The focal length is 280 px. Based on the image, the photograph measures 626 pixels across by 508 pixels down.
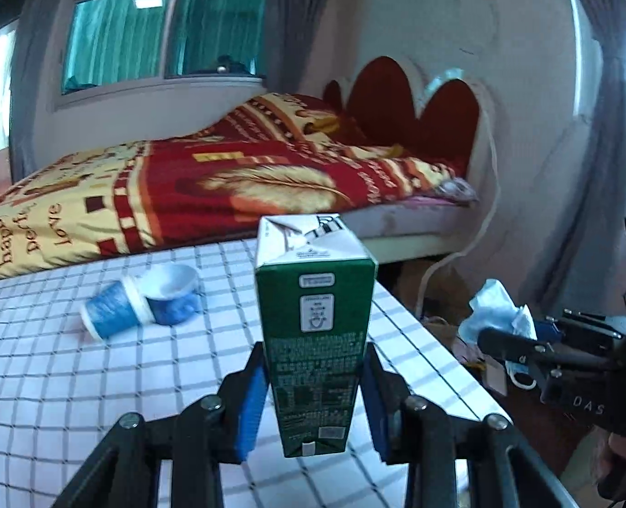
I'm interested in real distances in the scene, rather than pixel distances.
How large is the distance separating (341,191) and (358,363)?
607 mm

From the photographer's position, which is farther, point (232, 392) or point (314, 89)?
point (314, 89)

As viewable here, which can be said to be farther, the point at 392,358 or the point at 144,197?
the point at 144,197

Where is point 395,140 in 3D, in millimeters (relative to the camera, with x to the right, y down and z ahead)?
(403, -566, 1254)

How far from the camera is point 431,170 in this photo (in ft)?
2.75

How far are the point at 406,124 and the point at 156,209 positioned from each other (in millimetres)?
1156

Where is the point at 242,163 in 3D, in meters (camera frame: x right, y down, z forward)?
(-0.183, -0.241, 0.691)

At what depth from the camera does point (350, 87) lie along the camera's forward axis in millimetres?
1573

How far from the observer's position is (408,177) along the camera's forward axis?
2.566 ft

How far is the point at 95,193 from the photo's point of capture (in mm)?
441

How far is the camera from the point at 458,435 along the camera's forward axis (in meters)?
0.06

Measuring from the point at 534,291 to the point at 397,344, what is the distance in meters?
0.65

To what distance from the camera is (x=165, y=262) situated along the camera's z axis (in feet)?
1.44

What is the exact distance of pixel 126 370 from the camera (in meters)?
0.24

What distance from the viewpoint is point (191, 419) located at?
0.211 feet

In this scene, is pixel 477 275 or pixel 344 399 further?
pixel 477 275

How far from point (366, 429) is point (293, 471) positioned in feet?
0.26

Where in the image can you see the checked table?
(69,378)
